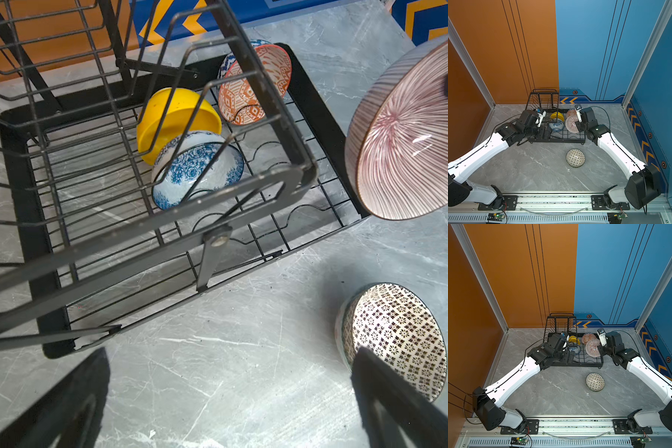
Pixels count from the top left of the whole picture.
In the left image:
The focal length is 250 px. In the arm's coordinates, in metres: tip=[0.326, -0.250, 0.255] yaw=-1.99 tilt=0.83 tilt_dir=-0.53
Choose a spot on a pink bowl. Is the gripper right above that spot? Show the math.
Pink bowl: pixel (427, 128)
Where the gripper would land: (207, 334)
Offset right in the picture ≈ 0.165 m
Offset up in the picture ≈ 0.149 m
Picture right, in the arm's axes = (cos(yaw), sin(yaw)) = (cos(-1.99), sin(-1.99)) = (-0.407, -0.913)
Picture up, in the arm's axes = (-sin(yaw), cos(yaw)) = (0.913, -0.407)
Move = offset right * picture right + offset up * picture up = 0.165 * (-0.407, -0.913) + 0.149 * (0.913, -0.407) = (0.069, -0.211) m
New position = tip + move = (0.326, -0.250) + (0.069, -0.211) = (0.395, -0.461) m
Length of the move = sqrt(0.069^2 + (-0.211)^2) = 0.222 m
Lined up (within 0.02 m)? 0.222 >= 0.02, so no
